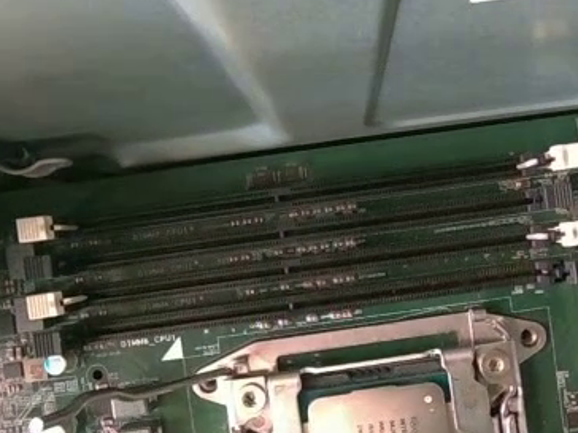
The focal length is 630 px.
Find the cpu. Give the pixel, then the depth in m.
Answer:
(361, 422), 0.171 m

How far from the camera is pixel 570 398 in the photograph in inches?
6.86

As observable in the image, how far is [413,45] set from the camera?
0.331ft

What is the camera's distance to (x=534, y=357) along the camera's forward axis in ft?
0.577

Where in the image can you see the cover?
[488, 394]

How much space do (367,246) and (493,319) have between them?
0.041m

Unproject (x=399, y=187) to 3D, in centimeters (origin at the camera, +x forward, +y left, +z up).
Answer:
(17.9, -3.2, 0.8)

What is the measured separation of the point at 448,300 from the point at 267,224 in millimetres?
57

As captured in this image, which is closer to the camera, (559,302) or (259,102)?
(259,102)

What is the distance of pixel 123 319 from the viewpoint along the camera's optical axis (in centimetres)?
18.6

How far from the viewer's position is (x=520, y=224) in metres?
0.174

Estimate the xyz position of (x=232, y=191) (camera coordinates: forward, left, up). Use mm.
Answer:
(185, 16, 7)

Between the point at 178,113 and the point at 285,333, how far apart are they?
73mm

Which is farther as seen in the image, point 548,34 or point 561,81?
point 561,81

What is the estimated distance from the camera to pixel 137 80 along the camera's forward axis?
11.2 cm

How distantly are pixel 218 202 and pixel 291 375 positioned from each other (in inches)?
2.11

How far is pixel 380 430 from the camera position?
6.73 inches

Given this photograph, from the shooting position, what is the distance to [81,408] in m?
0.188

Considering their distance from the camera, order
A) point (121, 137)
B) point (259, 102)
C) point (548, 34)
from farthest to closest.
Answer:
point (121, 137), point (259, 102), point (548, 34)
